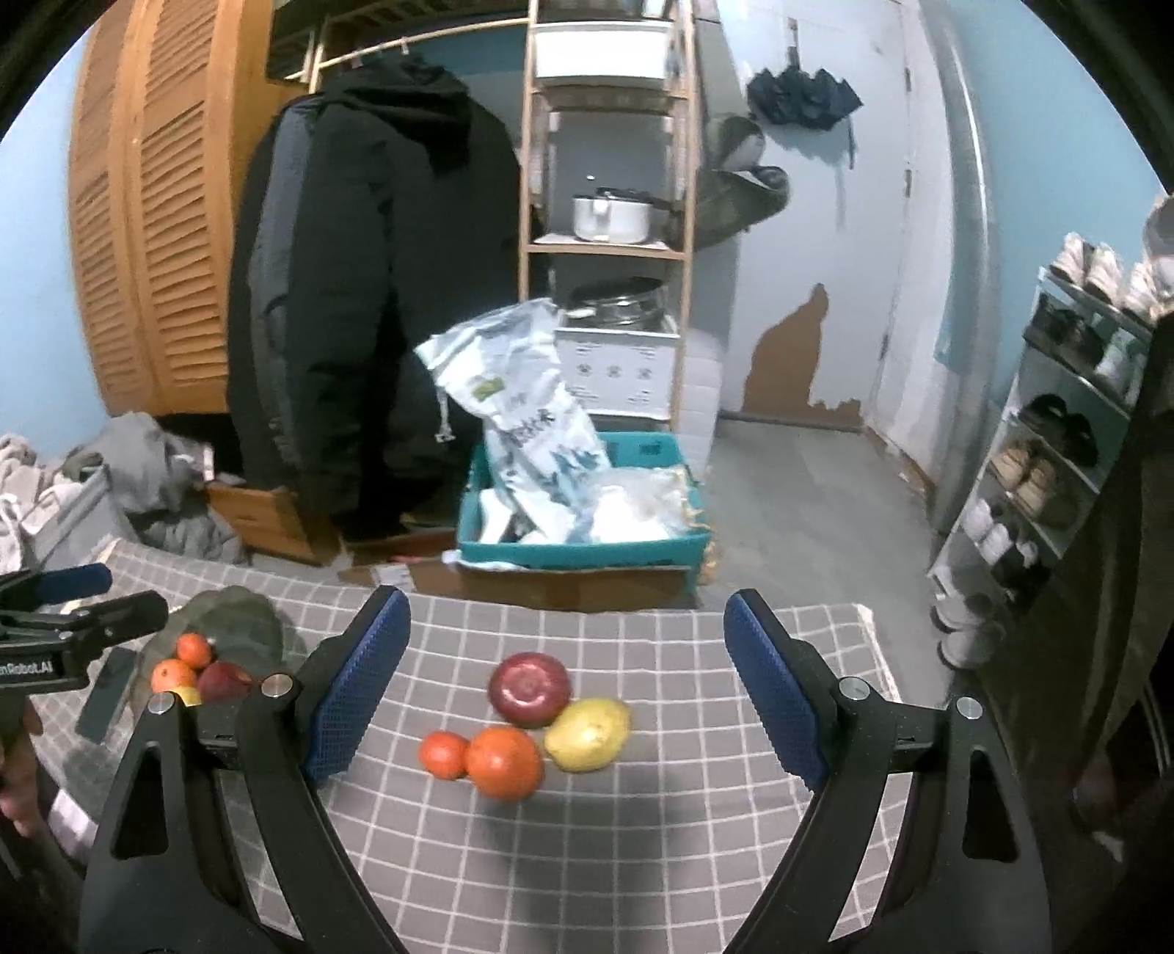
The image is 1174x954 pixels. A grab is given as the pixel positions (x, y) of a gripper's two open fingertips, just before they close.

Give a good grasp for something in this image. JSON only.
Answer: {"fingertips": [[481, 810], [481, 726]]}

